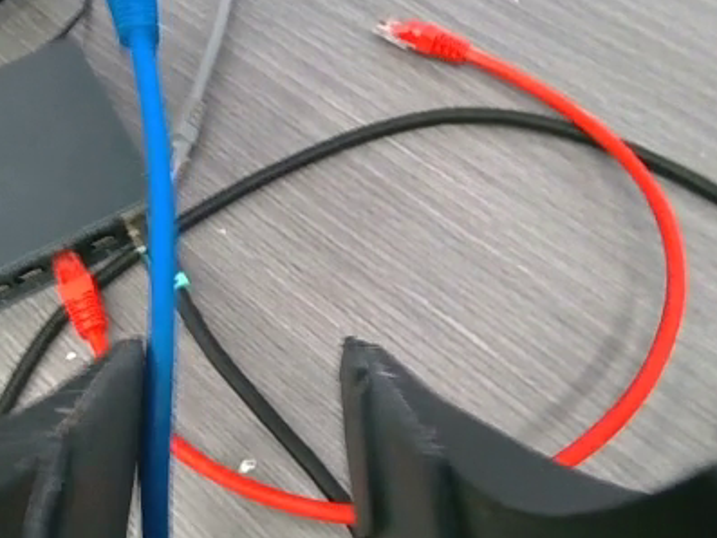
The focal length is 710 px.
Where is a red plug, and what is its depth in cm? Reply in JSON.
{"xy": [414, 35], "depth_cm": 31.7}
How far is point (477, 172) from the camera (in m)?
0.294
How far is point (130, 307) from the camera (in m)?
0.278
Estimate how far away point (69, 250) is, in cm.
26.9
